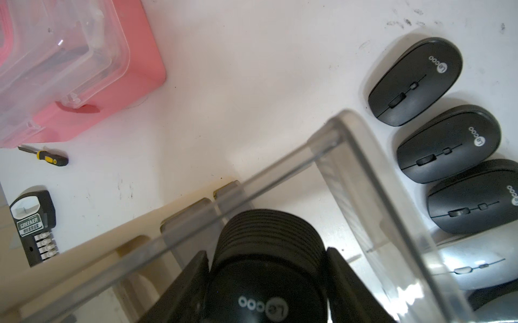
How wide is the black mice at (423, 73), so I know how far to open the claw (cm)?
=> 5.6 centimeters
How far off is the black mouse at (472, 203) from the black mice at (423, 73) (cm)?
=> 13.8 centimeters
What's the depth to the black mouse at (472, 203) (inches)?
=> 7.5 inches
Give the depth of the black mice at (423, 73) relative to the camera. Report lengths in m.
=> 0.187 meters
